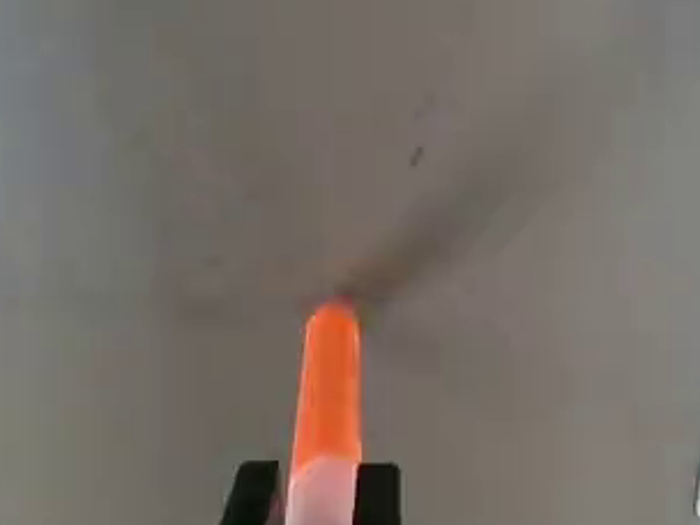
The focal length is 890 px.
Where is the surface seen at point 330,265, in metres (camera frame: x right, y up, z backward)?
(-0.006, -0.001, -0.267)

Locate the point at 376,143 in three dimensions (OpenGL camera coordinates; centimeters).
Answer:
(0.7, 3.2, -24.1)

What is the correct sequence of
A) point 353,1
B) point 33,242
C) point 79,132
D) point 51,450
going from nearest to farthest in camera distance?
point 353,1 → point 79,132 → point 33,242 → point 51,450

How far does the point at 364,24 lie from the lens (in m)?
0.22

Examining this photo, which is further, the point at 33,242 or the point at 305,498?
the point at 33,242

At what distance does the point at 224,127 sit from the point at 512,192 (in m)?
0.08

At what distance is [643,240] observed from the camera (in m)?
0.26

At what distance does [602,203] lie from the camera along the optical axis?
0.25 m

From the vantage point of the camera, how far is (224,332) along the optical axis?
11.20 inches

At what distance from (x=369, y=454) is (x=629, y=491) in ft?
0.31

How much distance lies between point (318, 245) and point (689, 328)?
11.8 cm

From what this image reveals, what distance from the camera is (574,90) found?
229 mm

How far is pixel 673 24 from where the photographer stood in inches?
8.54

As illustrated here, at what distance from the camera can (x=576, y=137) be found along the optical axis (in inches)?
9.34

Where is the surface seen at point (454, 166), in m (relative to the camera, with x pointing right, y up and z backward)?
(0.029, 0.027, -0.245)

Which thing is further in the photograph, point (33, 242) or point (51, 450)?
point (51, 450)

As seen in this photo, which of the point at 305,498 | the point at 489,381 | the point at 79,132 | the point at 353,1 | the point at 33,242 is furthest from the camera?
the point at 489,381

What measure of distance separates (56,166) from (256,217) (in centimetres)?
5.7

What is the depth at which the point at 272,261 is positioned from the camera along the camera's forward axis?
0.27 m

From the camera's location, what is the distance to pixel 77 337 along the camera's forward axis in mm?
288

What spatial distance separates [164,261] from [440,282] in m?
0.08

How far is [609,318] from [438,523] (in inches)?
4.37
